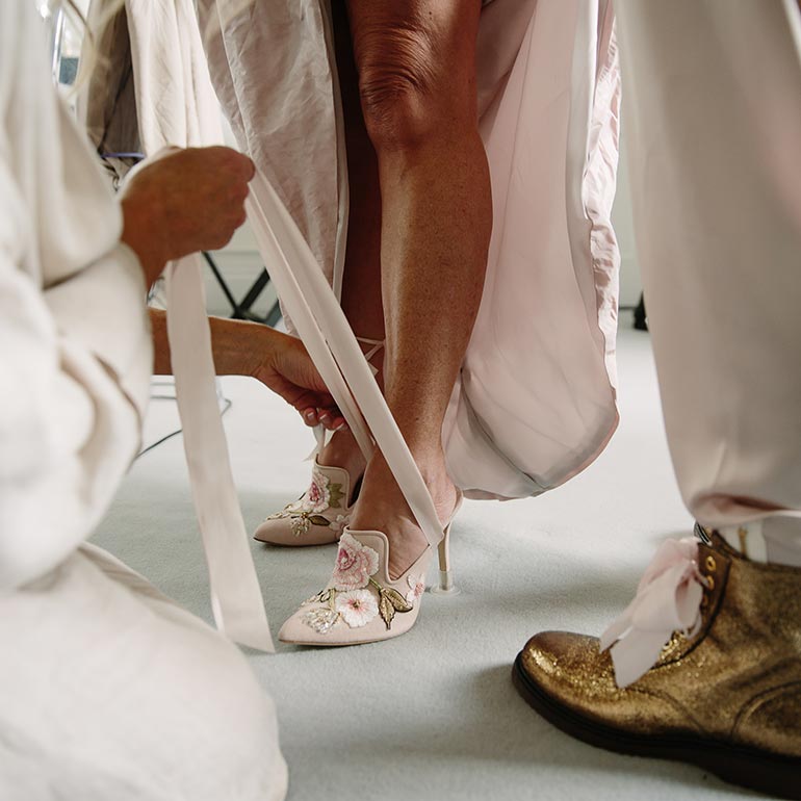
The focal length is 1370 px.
**Question:** Please give distance of the pink ribbon bow on boot seen at (656, 611) from the pink floral embroidered shoe seen at (319, 497). Measure in meters.
**Answer:** 0.580

**Question:** Please give distance of point (183, 675) from point (28, 644). Measure in meters.
**Answer:** 0.112

**Question:** Please give distance of point (25, 191) from point (546, 311). Measure in meters.
**Answer:** 0.701

**Question:** What depth would a depth sensor at the camera report for the pink floral embroidered shoe seen at (319, 497)? Measure in meters.
**Answer:** 1.555

**Question:** Which is at less depth: the pink ribbon bow on boot or point (28, 644)?
**Answer:** point (28, 644)

